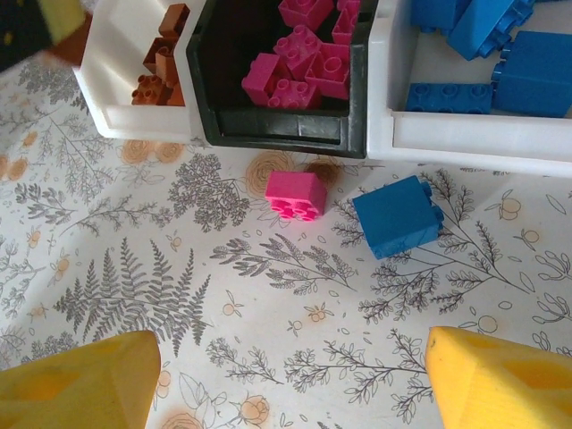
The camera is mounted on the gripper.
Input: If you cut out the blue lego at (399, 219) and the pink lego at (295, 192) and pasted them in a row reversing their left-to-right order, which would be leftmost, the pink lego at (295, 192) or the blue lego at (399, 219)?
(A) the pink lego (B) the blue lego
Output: B
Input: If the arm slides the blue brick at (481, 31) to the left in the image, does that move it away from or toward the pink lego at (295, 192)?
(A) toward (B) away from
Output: A
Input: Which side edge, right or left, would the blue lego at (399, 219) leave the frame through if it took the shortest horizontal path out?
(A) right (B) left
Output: A
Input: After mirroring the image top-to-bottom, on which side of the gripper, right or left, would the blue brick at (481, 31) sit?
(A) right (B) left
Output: A
